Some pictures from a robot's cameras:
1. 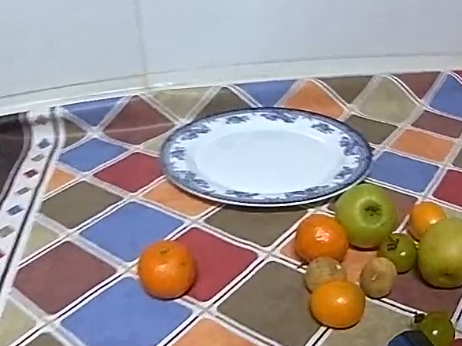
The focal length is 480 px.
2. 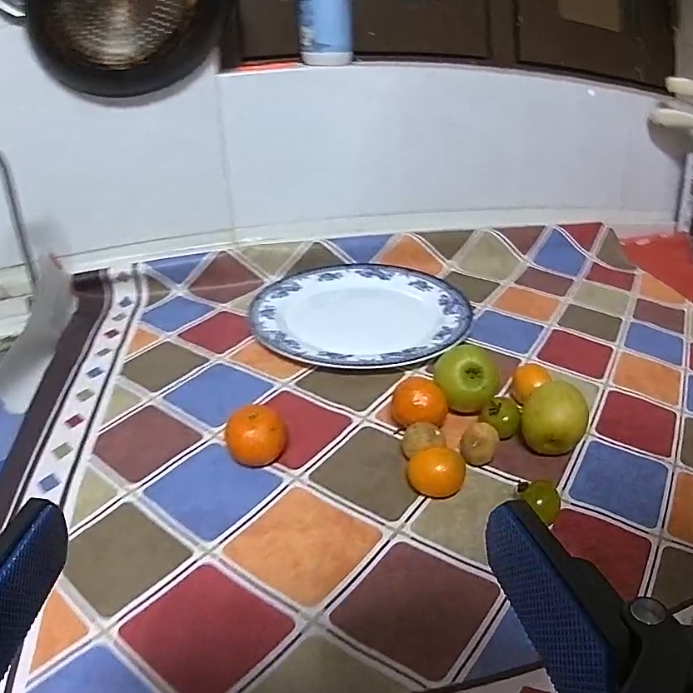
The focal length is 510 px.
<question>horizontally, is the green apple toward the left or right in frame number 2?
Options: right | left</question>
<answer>right</answer>
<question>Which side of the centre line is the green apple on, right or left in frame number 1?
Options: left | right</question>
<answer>right</answer>
